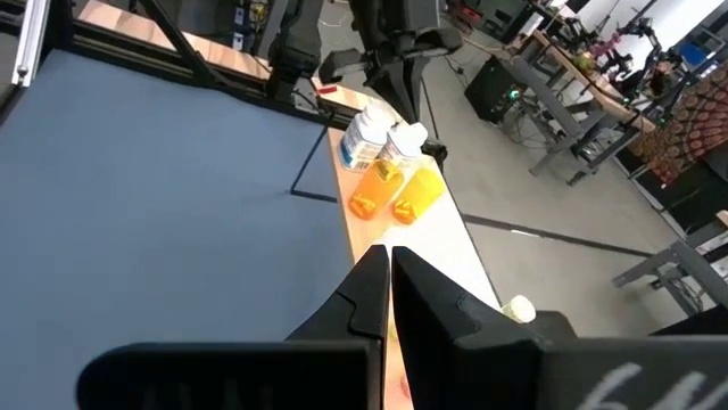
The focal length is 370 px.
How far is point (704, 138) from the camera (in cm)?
392.9
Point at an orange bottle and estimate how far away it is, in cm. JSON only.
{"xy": [382, 178], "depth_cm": 41.7}
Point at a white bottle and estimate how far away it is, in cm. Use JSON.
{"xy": [365, 137], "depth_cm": 45.4}
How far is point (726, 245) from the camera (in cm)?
247.2
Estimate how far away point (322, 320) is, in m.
0.064
